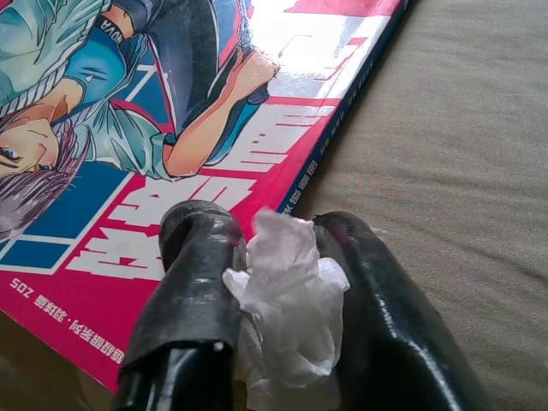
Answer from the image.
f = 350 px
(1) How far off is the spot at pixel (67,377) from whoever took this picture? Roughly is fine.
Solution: Depth: 113 millimetres.
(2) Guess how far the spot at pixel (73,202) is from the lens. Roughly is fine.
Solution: Roughly 112 millimetres from the viewpoint.
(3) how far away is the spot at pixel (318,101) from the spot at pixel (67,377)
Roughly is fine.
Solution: roughly 123 millimetres
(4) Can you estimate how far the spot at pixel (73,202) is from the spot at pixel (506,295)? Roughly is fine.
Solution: My estimate is 135 millimetres.
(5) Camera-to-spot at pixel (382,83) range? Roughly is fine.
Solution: Approximately 127 millimetres.
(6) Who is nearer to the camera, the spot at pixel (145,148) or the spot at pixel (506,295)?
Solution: The closer one is the spot at pixel (506,295).
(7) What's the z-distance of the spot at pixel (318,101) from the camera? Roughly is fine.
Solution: The spot at pixel (318,101) sits about 117 millimetres away.
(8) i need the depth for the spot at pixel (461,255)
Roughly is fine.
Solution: Approximately 102 millimetres.
